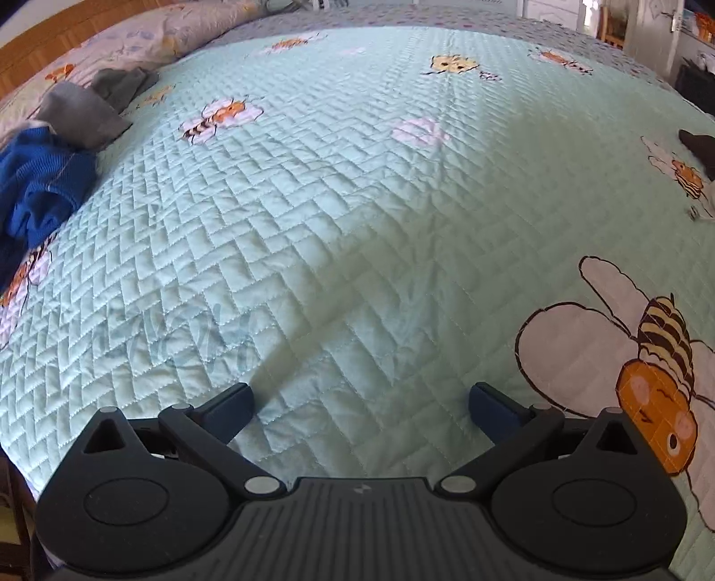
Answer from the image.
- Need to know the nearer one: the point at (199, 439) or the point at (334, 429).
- The point at (199, 439).
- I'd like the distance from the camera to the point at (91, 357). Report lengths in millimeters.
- 167mm.
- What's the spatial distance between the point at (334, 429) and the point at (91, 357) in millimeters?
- 171mm.
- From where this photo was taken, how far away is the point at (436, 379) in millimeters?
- 148mm.
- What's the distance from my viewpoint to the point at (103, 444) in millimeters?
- 68mm.
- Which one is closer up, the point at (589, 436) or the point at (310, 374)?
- The point at (589, 436).
